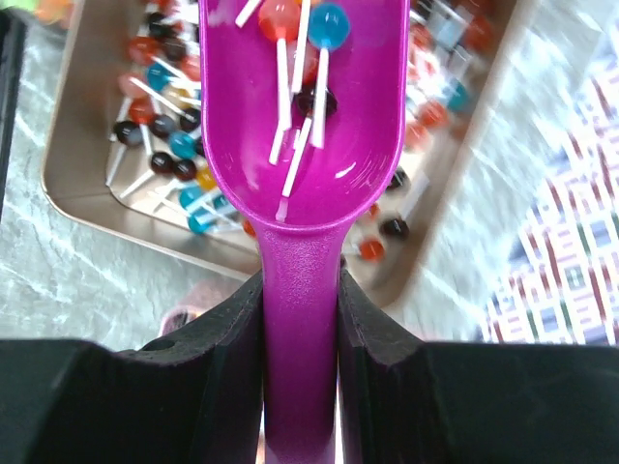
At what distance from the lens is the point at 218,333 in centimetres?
8.4

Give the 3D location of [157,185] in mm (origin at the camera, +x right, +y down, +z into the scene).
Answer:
(-98, -28, 232)

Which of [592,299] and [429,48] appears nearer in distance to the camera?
[429,48]

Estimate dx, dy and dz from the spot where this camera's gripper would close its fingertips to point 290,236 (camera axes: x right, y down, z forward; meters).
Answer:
(-0.002, -0.017, -0.047)

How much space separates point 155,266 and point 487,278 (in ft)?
0.69

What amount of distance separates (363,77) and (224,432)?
10.0 centimetres

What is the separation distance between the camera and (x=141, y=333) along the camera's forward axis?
0.25m

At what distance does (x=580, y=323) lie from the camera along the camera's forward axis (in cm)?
24.1

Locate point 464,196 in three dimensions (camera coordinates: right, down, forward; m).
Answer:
(0.089, -0.020, 0.230)

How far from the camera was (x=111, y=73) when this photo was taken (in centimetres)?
20.0

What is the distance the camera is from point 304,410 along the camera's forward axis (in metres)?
0.11

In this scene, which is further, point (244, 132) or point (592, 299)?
point (592, 299)

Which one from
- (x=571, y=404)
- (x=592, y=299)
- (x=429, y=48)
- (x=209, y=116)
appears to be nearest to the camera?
(x=571, y=404)

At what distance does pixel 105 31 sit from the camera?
0.18 metres

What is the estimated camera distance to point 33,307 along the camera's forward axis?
246mm

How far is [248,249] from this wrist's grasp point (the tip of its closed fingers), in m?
0.09

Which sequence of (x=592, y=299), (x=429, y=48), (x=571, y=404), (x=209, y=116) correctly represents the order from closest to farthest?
(x=571, y=404) < (x=209, y=116) < (x=429, y=48) < (x=592, y=299)

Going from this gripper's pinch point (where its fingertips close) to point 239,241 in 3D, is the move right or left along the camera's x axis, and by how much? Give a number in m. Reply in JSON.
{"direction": "left", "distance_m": 0.041}

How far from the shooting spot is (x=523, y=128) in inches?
8.77

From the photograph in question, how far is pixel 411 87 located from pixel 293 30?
114mm

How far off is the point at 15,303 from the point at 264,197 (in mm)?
234

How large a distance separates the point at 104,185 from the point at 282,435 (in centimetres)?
18.6

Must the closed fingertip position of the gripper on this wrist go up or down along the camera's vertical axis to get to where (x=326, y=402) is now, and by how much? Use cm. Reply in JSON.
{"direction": "down", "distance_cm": 3.4}

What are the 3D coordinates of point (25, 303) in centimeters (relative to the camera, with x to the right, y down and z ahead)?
(-19.0, 4.8, 24.6)

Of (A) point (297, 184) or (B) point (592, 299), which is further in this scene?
(B) point (592, 299)

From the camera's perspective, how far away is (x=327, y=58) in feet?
0.39

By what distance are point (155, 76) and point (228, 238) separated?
10.0cm
